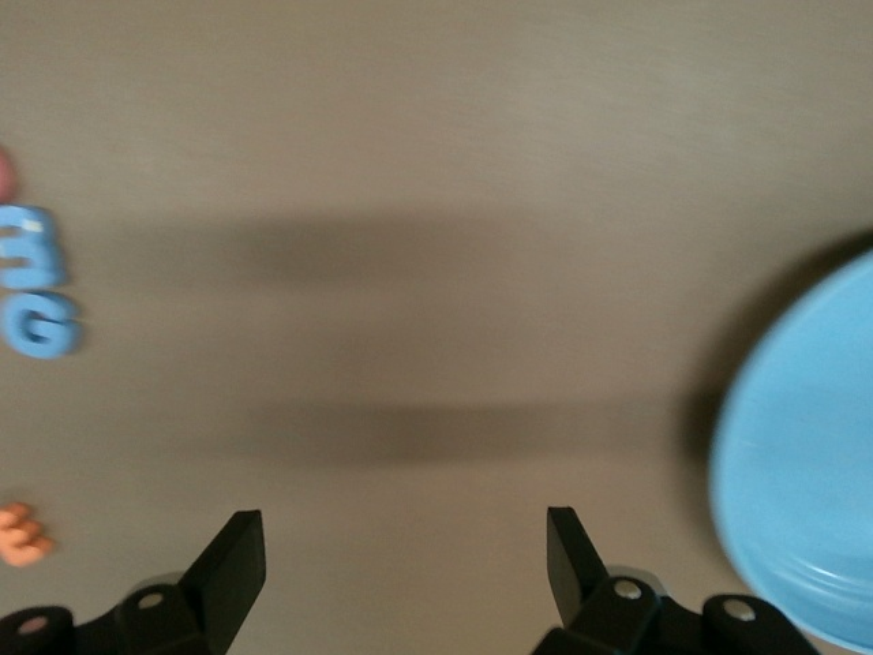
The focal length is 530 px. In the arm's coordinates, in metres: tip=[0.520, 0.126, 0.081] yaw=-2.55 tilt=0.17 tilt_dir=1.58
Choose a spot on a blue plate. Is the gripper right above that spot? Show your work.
Blue plate: pixel (805, 506)
Going straight down, the gripper lands at: (431, 410)
Gap right in the image: about 0.173 m
Gap up in the image: about -0.043 m
Image right, in the arm's axes = (cos(yaw), sin(yaw)) = (cos(-2.55), sin(-2.55)) = (-0.830, -0.558)
Image up, in the arm's axes = (-sin(yaw), cos(yaw)) = (0.558, -0.830)
Move = gap right * image right + gap up * image up = 0.173 * (-0.830, -0.558) + (-0.043) * (0.558, -0.830) = (-0.168, -0.061) m
Target = tip + move = (0.520, 0.126) + (-0.168, -0.061) = (0.352, 0.065) m
Length of the move = sqrt((-0.168)^2 + (-0.061)^2) = 0.179 m
Lined up (within 0.02 m)? 0.179 >= 0.02, so no
